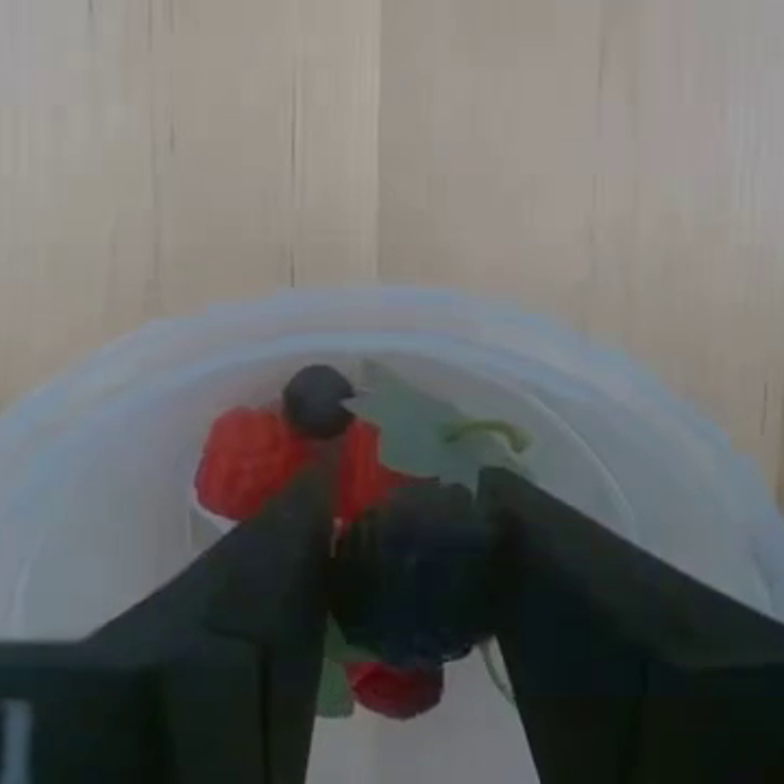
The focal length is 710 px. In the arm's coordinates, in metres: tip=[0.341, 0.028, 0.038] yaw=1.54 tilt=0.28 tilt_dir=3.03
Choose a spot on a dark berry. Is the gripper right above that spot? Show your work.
Dark berry: pixel (412, 582)
Spot straight below the gripper: (415, 510)
Error right in the image ≈ -0.003 m
Error up in the image ≈ -0.004 m
Image right, in the arm's axes = (cos(yaw), sin(yaw)) = (cos(1.54), sin(1.54)) = (0.031, 1.000)
Image up, in the arm's axes = (-sin(yaw), cos(yaw)) = (-1.000, 0.031)
Move = error right × image right + error up × image up = -0.003 × (0.031, 1.000) + (-0.004) × (-1.000, 0.031) = (0.004, -0.003) m
New position = tip + move = (0.341, 0.028) + (0.004, -0.003) = (0.345, 0.025) m
Length of the move = √(0.004² + (-0.003)²) = 0.005 m
Lined up (within 0.02 m)? 0.005 < 0.02, so yes
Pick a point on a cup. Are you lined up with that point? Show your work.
Cup: pixel (44, 512)
Spot straight below the gripper: (415, 510)
Error right in the image ≈ -0.076 m
Error up in the image ≈ -0.013 m
Image right, in the arm's axes = (cos(yaw), sin(yaw)) = (cos(1.54), sin(1.54)) = (0.031, 1.000)
Image up, in the arm's axes = (-sin(yaw), cos(yaw)) = (-1.000, 0.031)
Move = error right × image right + error up × image up = -0.076 × (0.031, 1.000) + (-0.013) × (-1.000, 0.031) = (0.011, -0.076) m
New position = tip + move = (0.341, 0.028) + (0.011, -0.076) = (0.352, -0.048) m
Length of the move = √(0.011² + (-0.076)²) = 0.077 m
Lined up (within 0.02 m)? 0.077 ≥ 0.02, so no
